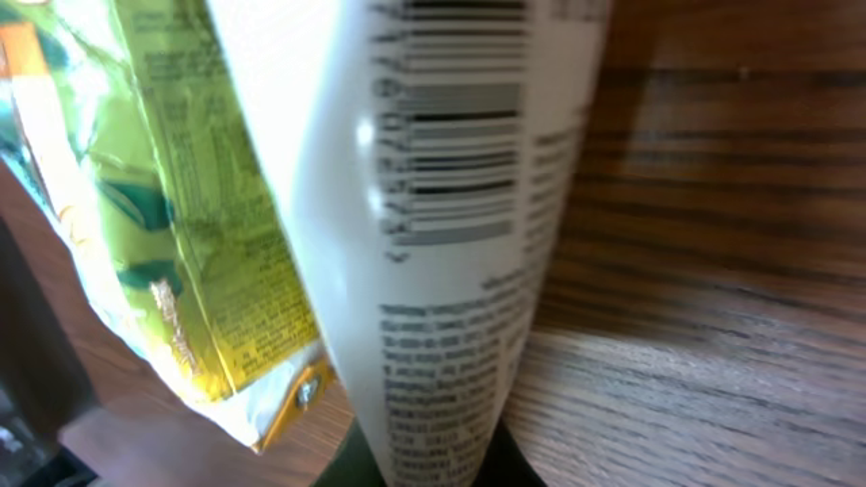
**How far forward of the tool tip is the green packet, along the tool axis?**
About 1.1 cm, forward only.

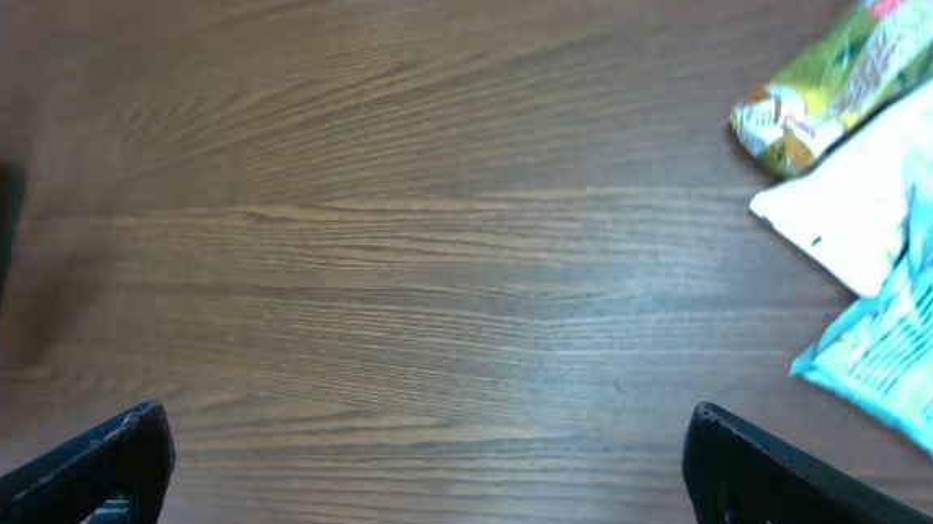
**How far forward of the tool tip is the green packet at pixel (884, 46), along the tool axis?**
About 22.0 cm, forward only.

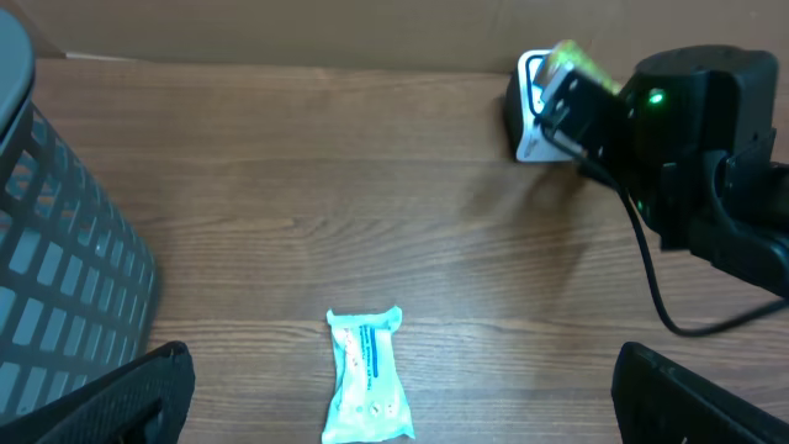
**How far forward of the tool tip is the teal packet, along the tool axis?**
About 17.9 cm, forward only.

